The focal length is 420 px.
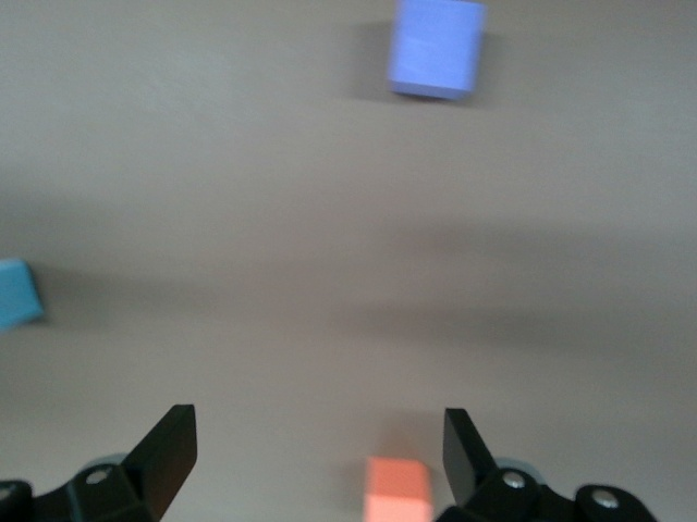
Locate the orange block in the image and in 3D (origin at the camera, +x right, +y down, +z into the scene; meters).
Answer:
(398, 491), at (0.049, 0.240, 0.439)

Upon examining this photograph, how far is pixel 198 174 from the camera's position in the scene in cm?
40.8

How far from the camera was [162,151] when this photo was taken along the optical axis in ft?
1.33

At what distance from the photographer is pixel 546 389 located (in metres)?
0.44

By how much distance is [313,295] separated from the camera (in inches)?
17.01

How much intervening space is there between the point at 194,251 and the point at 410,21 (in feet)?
0.95

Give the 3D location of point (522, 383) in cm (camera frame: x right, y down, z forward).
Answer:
(18.0, 12.7, 44.2)

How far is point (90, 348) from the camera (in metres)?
0.47

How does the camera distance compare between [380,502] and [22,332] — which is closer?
[380,502]

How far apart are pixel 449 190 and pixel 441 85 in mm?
107

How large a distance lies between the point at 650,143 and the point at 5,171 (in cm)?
61.7

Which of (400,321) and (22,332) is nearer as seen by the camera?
(400,321)

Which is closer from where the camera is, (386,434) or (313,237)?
(313,237)

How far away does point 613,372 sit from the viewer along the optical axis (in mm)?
431

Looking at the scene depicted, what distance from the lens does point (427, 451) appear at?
1.547 ft

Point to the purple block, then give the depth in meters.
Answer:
[436,46], 0.310 meters

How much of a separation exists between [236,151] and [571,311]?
1.190 ft

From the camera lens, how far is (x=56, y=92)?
0.40 m

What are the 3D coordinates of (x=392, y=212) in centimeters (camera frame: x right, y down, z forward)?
(4.0, -4.8, 40.5)
